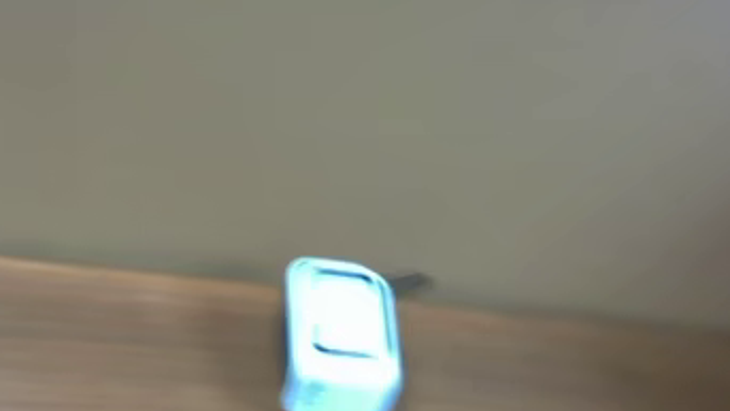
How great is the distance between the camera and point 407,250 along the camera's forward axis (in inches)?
29.49

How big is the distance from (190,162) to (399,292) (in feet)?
0.928

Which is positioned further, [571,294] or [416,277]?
[571,294]

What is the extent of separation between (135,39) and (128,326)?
258mm

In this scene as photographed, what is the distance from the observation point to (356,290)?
62.8cm

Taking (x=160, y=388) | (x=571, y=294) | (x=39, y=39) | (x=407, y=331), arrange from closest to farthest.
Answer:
(x=39, y=39) → (x=160, y=388) → (x=407, y=331) → (x=571, y=294)

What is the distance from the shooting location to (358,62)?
23.95 inches

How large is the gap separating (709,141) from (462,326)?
301 millimetres

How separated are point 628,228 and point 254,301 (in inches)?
16.09

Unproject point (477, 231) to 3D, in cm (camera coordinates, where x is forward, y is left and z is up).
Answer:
(75.3, -11.4, -2.7)

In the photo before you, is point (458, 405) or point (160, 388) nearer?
point (160, 388)

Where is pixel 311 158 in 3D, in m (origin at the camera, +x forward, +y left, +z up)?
(0.656, 0.052, 0.044)

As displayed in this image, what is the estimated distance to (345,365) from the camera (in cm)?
58.1

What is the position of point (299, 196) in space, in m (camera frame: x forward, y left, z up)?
(0.678, 0.066, 0.008)

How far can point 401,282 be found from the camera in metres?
0.772

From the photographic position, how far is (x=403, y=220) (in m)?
0.724

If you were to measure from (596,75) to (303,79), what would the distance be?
10.53 inches

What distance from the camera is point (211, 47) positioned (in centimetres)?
56.8

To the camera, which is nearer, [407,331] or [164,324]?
[164,324]

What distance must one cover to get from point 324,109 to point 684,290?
50.7 centimetres

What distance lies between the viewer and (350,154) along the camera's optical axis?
0.662m

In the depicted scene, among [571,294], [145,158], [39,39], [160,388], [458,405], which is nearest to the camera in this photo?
[39,39]

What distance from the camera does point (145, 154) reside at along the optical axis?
0.612 meters
